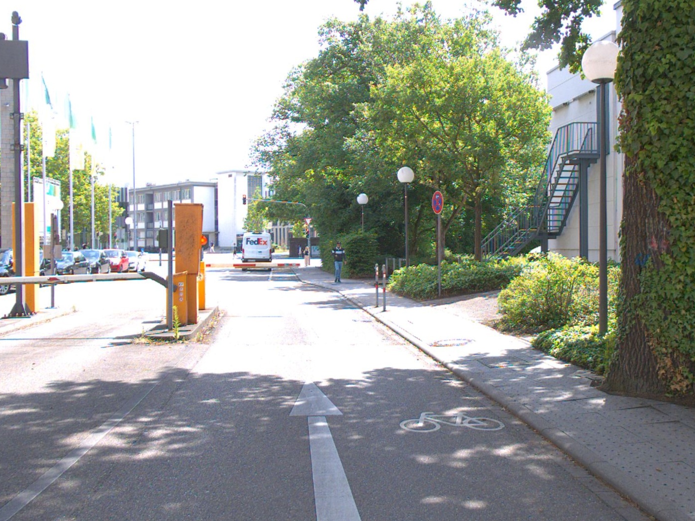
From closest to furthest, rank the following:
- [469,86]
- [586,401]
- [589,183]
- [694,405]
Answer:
[694,405], [586,401], [469,86], [589,183]

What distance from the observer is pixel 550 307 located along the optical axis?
43.8ft

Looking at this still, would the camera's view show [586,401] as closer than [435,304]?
Yes

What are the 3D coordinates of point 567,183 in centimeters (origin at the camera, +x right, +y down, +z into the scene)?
(824, -273, 2958)

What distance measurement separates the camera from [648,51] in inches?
282

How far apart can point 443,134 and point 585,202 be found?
5257mm

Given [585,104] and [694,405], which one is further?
[585,104]

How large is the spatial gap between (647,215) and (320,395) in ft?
11.8

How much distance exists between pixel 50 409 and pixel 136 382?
1545mm

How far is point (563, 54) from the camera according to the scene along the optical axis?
13368 millimetres

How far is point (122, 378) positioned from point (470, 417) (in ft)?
14.0

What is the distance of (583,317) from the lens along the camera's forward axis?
1332cm

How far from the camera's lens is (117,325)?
1569 centimetres

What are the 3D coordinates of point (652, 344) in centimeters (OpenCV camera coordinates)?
(284, 75, 736)

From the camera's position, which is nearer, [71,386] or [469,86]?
[71,386]

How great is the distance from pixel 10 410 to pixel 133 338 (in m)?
5.76

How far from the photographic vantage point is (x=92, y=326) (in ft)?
50.7

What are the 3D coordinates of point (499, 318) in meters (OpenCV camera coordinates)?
(2.90, 1.05, 15.20)

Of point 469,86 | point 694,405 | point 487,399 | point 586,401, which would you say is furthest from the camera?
point 469,86

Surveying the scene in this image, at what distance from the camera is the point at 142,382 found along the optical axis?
8925 mm

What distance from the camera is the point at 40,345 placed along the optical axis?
40.0ft

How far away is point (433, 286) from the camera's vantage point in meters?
21.7

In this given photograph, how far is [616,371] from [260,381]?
3792 mm
